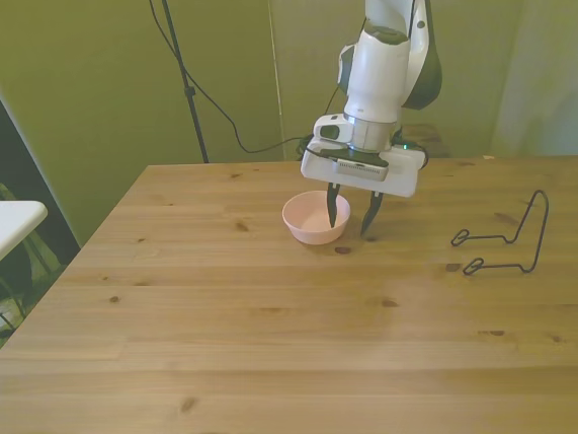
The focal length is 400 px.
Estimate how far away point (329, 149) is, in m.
0.665
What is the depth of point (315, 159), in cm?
67.6
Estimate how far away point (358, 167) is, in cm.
67.0
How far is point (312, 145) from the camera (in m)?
0.660
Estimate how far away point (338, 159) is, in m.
0.673
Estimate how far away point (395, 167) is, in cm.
66.3
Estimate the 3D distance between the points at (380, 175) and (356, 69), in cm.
17.8
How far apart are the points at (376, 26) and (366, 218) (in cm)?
31.6
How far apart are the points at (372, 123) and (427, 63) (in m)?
0.161
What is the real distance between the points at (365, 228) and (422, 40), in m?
0.345
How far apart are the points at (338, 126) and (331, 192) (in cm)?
12.7
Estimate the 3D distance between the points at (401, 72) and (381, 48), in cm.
4.7
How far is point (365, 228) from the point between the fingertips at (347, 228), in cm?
3.7
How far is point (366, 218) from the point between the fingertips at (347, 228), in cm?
4.7
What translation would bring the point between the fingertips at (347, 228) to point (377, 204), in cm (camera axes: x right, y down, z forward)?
4.9, -4.6, -4.1
